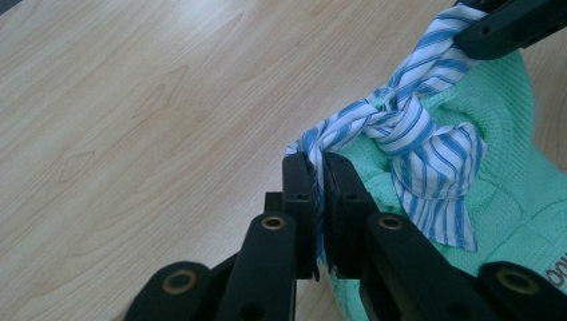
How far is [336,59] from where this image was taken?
0.237m

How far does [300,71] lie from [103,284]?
203mm

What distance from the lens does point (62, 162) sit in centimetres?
21.1

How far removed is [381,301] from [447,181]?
0.211 feet

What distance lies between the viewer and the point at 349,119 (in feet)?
0.309

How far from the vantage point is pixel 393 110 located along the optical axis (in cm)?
10.0

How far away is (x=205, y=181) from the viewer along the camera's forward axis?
7.97 inches

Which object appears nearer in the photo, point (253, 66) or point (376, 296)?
point (376, 296)

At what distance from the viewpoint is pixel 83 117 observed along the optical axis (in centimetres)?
22.5

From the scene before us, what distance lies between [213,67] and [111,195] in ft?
0.408

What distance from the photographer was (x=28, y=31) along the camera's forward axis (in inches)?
10.23

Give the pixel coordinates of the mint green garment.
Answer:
[520,181]

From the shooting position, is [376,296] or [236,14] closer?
[376,296]

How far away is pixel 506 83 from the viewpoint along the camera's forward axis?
0.136m

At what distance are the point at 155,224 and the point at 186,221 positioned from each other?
0.82 inches

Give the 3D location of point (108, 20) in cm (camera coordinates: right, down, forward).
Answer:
(-15.8, -12.7, 26.2)

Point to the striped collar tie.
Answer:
(400,134)

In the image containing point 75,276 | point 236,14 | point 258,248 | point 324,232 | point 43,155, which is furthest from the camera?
point 236,14

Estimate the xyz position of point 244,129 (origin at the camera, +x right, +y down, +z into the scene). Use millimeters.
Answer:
(-28, -23, 216)
